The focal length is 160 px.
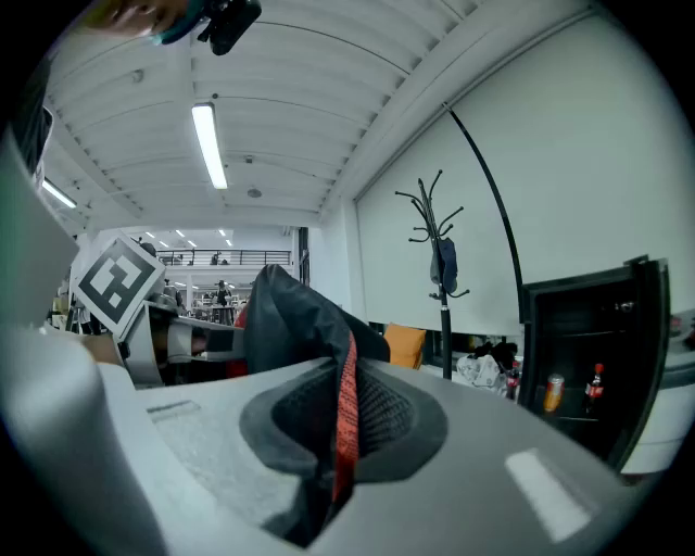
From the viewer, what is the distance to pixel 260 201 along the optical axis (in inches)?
104.12

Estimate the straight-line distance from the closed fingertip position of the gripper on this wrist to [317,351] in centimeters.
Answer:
1.8

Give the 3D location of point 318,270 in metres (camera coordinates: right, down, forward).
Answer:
(-0.676, -0.116, 3.564)

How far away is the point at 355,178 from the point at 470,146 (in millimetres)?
1476

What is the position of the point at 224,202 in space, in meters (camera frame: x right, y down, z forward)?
(-2.281, -1.345, 2.411)

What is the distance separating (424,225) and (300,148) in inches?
69.00

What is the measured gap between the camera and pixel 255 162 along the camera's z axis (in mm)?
1750

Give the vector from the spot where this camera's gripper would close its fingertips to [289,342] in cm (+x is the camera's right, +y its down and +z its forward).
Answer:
(-4.0, -0.1, 1.3)

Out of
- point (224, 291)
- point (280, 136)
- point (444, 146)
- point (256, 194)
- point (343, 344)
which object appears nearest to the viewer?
point (343, 344)

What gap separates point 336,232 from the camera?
8.653 ft

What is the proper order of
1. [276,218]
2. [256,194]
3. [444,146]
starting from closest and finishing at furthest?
1. [444,146]
2. [256,194]
3. [276,218]

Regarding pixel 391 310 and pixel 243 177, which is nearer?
pixel 391 310

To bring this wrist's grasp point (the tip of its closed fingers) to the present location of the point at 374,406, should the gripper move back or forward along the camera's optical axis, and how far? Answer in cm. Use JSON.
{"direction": "back", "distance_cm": 3.3}

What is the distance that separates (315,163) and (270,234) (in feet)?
16.29

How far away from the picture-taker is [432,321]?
4.077 ft

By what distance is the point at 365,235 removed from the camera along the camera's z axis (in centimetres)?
222.1

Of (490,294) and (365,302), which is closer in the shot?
(490,294)

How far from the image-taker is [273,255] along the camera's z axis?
650.6 centimetres

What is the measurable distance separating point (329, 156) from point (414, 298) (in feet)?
6.75

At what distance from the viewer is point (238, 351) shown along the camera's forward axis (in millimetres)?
126

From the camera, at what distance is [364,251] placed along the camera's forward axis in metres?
2.25

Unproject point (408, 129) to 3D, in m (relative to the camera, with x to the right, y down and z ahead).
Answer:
(0.593, -1.463, 1.257)

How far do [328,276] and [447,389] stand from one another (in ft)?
9.69

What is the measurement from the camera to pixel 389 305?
1.77m

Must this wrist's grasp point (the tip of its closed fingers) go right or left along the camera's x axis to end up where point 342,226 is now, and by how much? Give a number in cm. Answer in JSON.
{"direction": "left", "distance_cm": 9.4}

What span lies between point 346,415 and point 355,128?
7.491 ft
